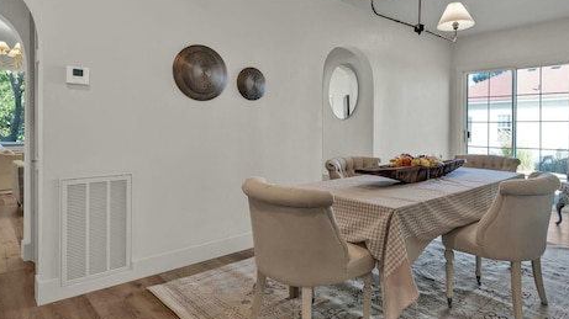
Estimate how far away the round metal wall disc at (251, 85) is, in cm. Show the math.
Edge pixels: (251, 66), (251, 100)
Actual size ≈ 31.3 cm
Size in pixels = 100 - 66 = 34 px
Focal length ≈ 380 px
Distance from the camera = focal length · actual size / size in pixels = 380 · 31.3 / 34 = 349.8 cm
